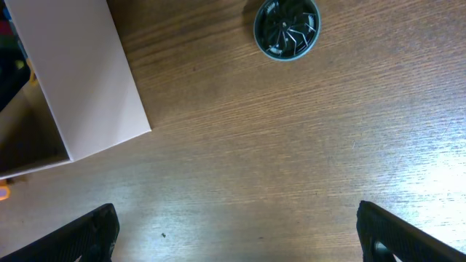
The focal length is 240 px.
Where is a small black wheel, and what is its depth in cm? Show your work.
Position in the image: (287, 22)
Opposite edges: (254, 30), (320, 30)
Size in the image = 320 - 254 = 66 px
Real size ~ 5.2 cm
Distance from the camera = focal length * real size / size in the image = 240 * 5.2 / 66 = 18.9 cm
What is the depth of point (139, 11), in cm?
24.8
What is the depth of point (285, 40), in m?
0.188
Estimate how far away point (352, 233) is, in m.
0.239
